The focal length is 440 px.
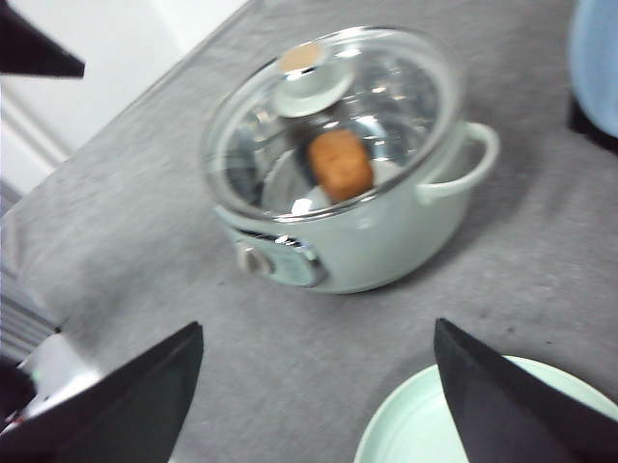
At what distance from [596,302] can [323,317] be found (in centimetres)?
23.0

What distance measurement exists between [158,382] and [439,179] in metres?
0.28

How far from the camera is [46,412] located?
78mm

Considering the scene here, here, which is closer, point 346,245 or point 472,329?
point 346,245

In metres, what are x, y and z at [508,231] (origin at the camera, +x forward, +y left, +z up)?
(0.411, -0.179, -0.002)

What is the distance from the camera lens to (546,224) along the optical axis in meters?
0.40

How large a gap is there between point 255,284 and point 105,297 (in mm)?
205

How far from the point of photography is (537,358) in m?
0.34

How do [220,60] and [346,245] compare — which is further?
[220,60]

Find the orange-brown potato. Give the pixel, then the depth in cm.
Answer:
[340,165], 40.0 cm

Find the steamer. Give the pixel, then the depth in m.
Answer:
[386,241], 0.347 m

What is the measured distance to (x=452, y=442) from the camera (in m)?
0.32

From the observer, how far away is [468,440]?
0.10 meters

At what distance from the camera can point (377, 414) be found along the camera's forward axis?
32.9cm

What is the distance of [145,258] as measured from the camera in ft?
1.84

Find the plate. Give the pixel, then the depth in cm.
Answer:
[413,424], 33.2 cm

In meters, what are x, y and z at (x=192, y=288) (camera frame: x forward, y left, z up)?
(0.502, 0.143, -0.067)

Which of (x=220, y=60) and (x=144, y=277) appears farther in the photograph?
(x=220, y=60)

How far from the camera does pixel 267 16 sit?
2.793 feet

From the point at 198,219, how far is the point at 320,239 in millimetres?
282
